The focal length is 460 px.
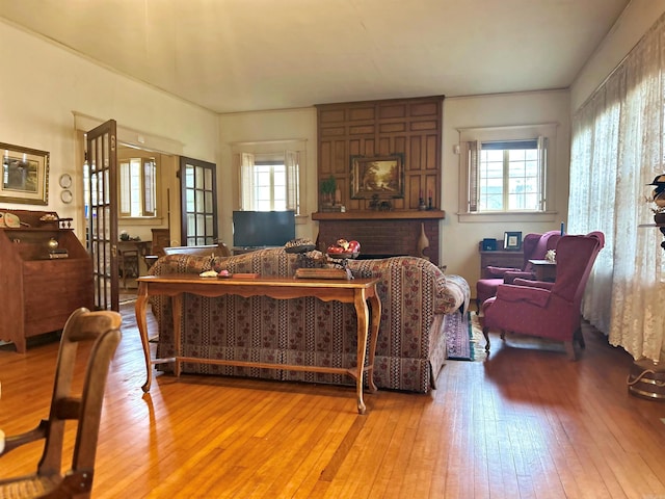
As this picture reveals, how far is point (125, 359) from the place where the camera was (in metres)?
4.01

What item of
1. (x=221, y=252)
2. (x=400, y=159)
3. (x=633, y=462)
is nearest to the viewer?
(x=633, y=462)

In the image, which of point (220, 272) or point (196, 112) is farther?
point (196, 112)

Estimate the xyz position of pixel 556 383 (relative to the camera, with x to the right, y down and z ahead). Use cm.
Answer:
(162, 97, 330)

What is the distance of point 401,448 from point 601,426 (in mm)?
1177

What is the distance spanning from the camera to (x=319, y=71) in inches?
241

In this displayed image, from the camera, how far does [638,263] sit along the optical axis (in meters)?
3.54

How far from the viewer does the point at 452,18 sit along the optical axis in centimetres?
459

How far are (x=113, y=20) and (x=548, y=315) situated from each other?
197 inches

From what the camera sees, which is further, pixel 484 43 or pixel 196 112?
pixel 196 112

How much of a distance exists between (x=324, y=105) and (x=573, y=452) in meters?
6.59

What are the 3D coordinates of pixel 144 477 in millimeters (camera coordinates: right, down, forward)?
(-843, 1025, 2049)

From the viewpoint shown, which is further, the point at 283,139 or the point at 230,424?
the point at 283,139

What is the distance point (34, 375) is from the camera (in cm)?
354

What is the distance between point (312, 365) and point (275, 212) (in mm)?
4930

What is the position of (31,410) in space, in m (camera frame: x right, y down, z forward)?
(-1.87, 1.00, 2.83)

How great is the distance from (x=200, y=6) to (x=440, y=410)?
160 inches

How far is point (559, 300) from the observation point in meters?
3.85

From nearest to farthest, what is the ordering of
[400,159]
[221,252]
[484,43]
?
[484,43] < [221,252] < [400,159]

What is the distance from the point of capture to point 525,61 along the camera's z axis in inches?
228

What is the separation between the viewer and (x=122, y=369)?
3.71 meters

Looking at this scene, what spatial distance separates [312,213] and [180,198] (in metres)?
2.16

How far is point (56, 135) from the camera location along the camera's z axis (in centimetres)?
516
